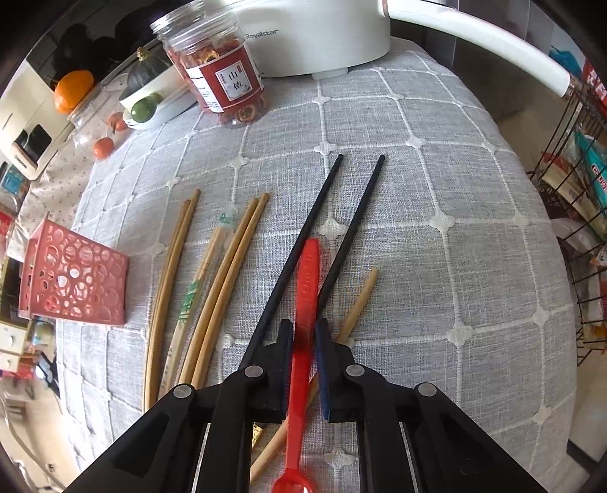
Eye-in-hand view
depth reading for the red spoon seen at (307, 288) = 125 mm
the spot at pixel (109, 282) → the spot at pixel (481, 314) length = 273 mm
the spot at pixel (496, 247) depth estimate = 113 mm
